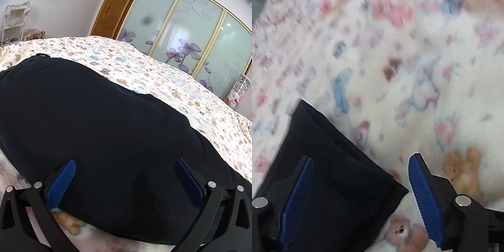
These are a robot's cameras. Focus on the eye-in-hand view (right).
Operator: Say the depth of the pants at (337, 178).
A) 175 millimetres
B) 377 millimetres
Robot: A) 175 millimetres
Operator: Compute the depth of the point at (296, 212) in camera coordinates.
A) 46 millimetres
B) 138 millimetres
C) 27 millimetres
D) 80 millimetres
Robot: D) 80 millimetres
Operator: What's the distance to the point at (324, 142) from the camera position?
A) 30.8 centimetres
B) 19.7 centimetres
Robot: B) 19.7 centimetres
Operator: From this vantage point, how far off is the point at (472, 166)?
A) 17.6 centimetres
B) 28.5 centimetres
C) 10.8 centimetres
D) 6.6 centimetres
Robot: C) 10.8 centimetres
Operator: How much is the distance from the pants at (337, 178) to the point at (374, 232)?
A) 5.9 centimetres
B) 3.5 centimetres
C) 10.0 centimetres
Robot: A) 5.9 centimetres
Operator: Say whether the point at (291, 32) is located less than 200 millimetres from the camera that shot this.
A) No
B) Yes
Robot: A) No
